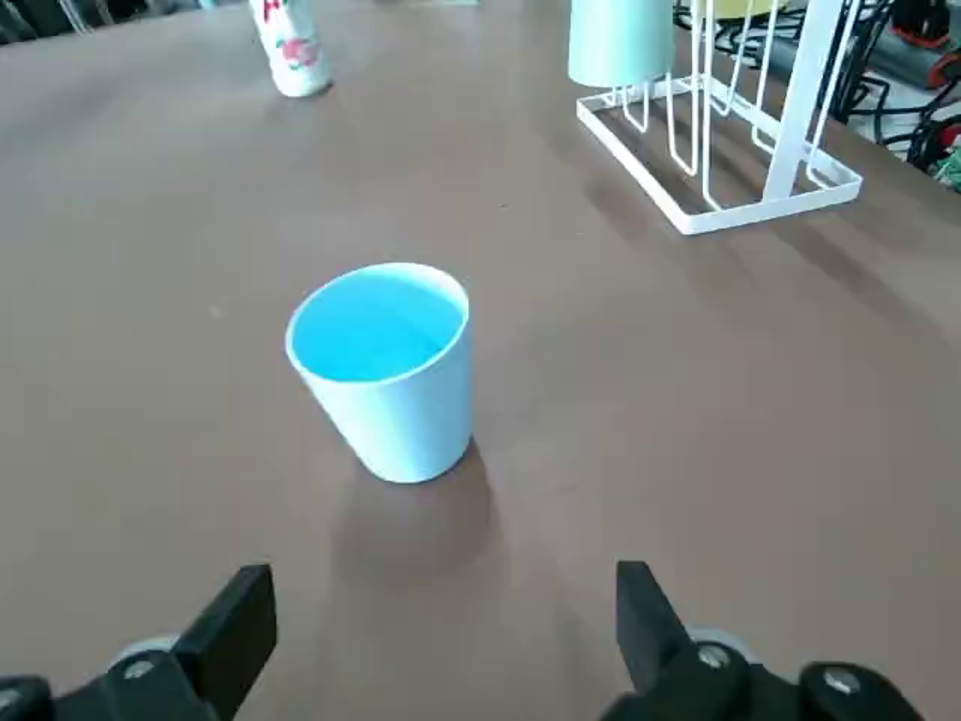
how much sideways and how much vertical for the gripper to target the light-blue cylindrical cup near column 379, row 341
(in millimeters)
I'd say 42 mm left and 50 mm up.

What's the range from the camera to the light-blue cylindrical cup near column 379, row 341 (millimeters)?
Roughly 284 mm.

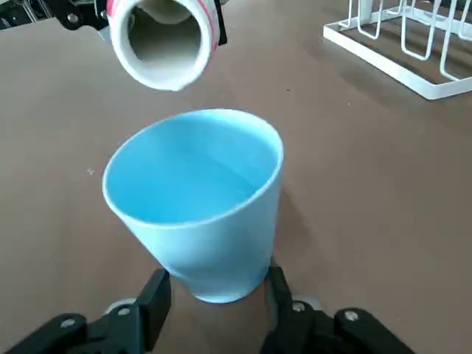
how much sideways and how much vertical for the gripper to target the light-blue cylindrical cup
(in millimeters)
I'd say 15 mm left and 52 mm up.

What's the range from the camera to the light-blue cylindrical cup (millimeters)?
Roughly 150 mm.

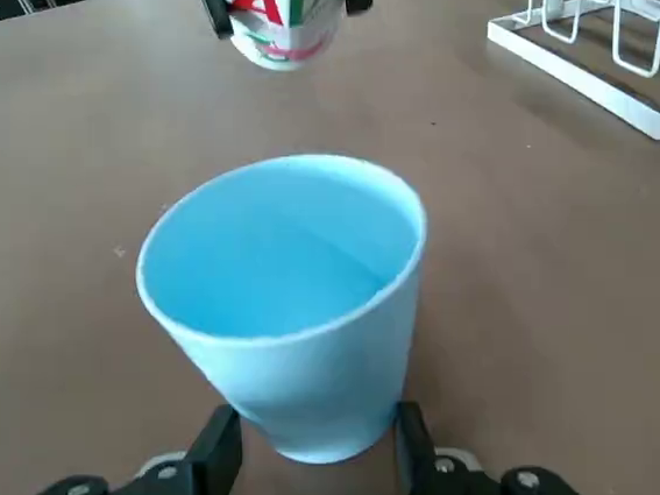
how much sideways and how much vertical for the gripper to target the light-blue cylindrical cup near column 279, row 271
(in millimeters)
I'd say 14 mm left and 51 mm up.

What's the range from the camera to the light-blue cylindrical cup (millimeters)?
Roughly 150 mm.

